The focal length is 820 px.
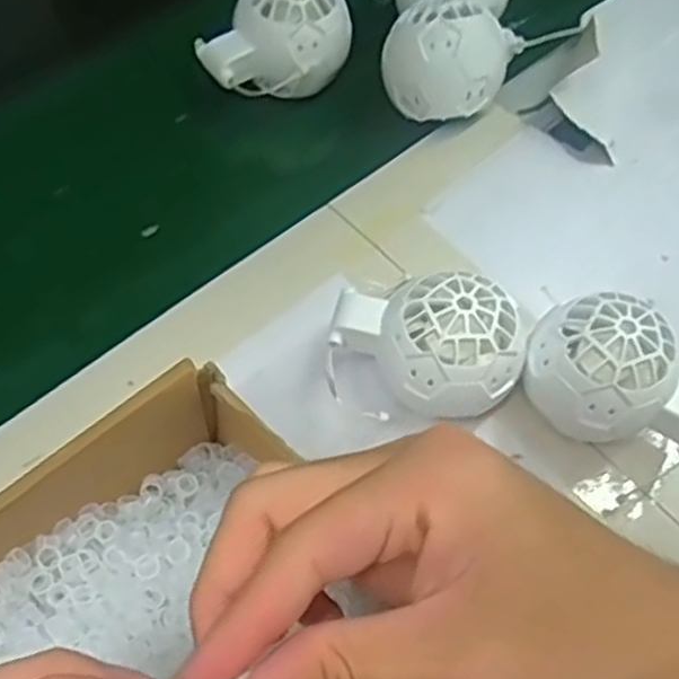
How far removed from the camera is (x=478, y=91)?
0.445 m

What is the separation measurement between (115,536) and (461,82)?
287mm

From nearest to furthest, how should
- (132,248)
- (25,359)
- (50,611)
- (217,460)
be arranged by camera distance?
(50,611) < (217,460) < (25,359) < (132,248)

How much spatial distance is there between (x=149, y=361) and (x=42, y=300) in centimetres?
8.7

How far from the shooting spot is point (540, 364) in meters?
0.354

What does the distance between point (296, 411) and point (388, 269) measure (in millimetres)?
91

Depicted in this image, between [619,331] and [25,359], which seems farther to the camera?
[25,359]

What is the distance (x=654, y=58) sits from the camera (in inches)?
19.32

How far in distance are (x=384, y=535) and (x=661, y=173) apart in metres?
0.333

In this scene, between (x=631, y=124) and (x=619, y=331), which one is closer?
(x=619, y=331)

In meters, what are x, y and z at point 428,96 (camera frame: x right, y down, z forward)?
(0.045, -0.123, 0.445)

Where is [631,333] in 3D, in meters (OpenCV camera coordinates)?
(0.117, -0.001, 0.339)

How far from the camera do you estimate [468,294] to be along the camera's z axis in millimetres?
343

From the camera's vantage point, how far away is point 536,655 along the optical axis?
0.189 metres

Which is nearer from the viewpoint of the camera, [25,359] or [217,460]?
[217,460]

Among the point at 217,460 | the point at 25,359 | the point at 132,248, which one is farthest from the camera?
the point at 132,248

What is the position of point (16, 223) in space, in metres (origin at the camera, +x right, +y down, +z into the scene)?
(-0.184, -0.064, 0.472)

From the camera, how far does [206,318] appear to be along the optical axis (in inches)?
15.33

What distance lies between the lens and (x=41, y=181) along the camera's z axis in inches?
19.71

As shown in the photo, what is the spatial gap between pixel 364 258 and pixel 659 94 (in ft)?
0.654

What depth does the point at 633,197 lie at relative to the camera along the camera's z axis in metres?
0.448

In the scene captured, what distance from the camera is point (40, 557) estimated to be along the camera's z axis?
11.32 inches

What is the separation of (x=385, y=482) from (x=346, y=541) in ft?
0.062
